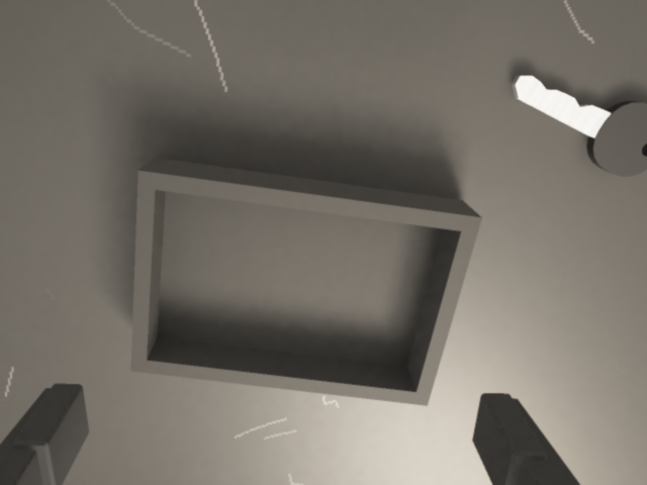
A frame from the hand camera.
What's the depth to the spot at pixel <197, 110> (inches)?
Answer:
5.7 in.
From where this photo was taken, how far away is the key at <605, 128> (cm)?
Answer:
15.2 cm.
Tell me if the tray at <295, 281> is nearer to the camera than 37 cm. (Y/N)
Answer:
Y.
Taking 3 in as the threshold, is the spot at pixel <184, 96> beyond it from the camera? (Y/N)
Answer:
Y.
